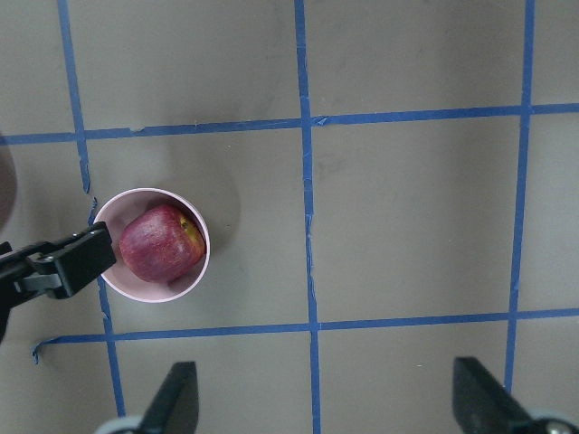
I'm about to grab the apple. How wide is it? I need it in inches.
3.0 inches
What's the depth to the apple? I need it in inches.
16.4 inches
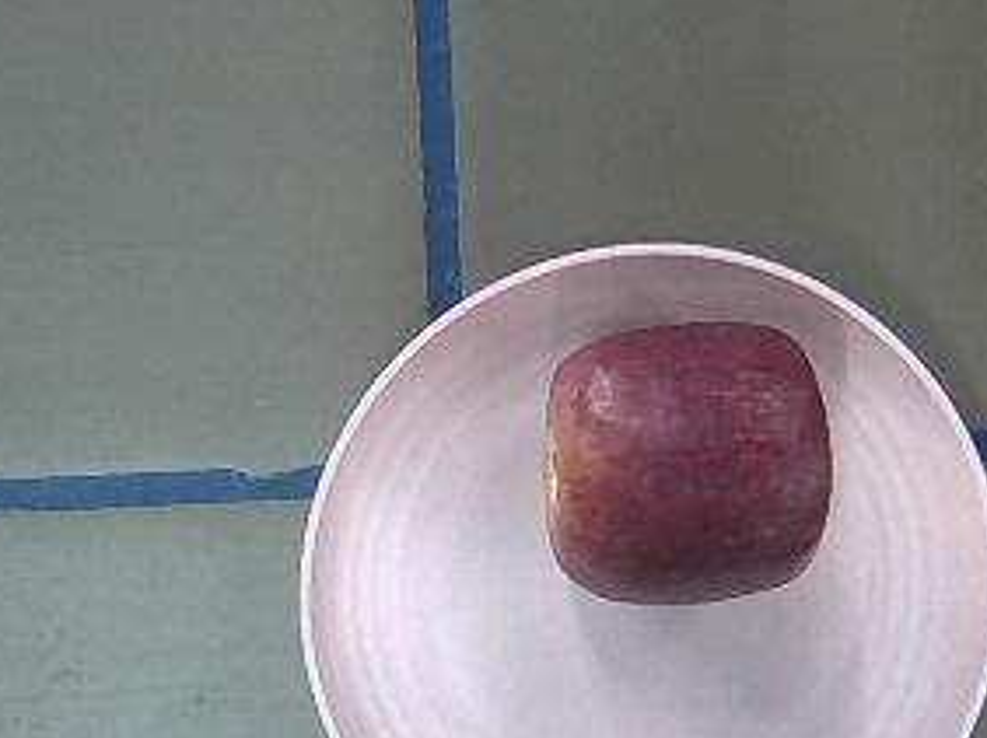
What's the depth to the apple? I need it in inches.
15.5 inches
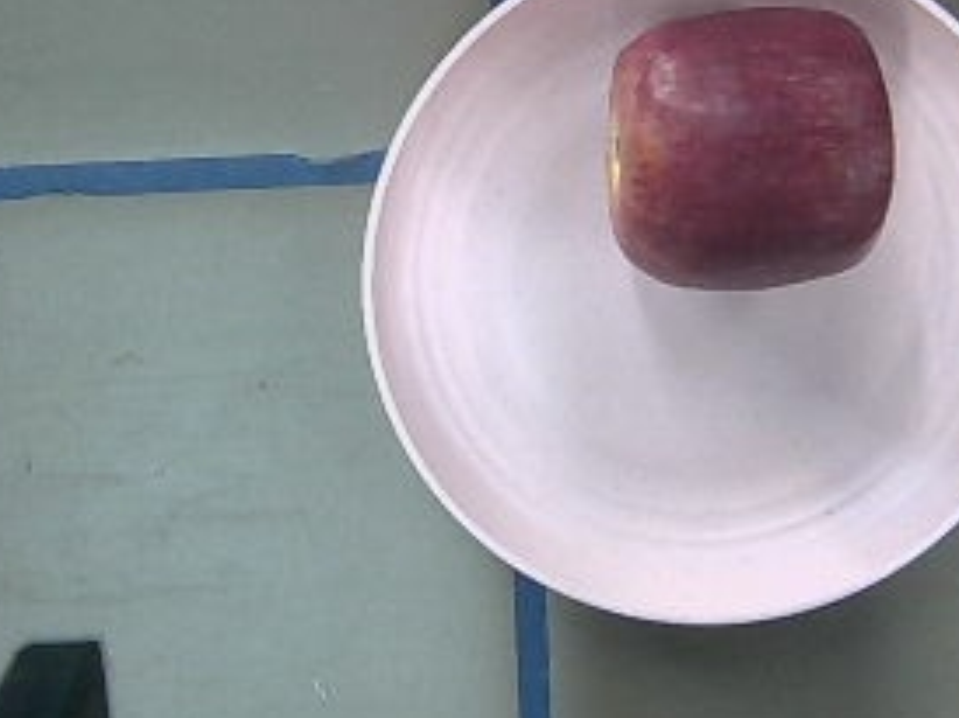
What's the depth to the plate? I need it in inches.
19.1 inches
